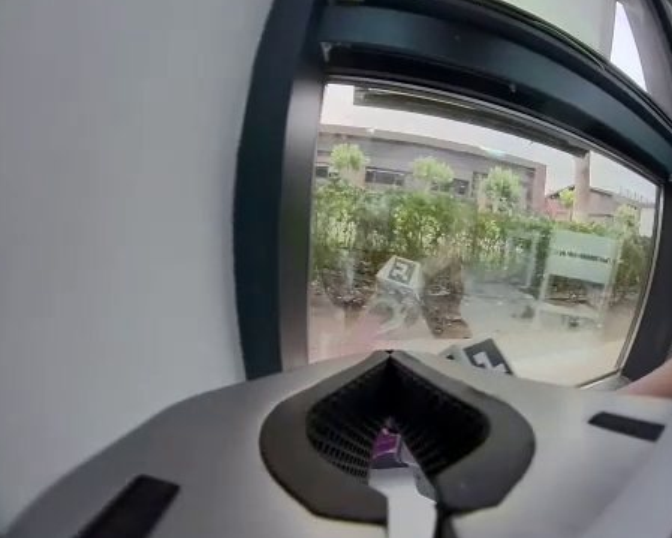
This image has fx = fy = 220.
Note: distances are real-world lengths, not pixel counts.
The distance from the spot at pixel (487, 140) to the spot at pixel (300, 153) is 29.9 cm.
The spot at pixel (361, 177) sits 32.5 cm from the camera.
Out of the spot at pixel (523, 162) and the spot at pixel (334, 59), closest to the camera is the spot at pixel (334, 59).
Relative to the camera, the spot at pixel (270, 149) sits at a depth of 17.5 cm.
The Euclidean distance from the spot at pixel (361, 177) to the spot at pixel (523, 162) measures 29.0 cm.
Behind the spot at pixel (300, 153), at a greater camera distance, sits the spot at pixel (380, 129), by 8.2 cm.
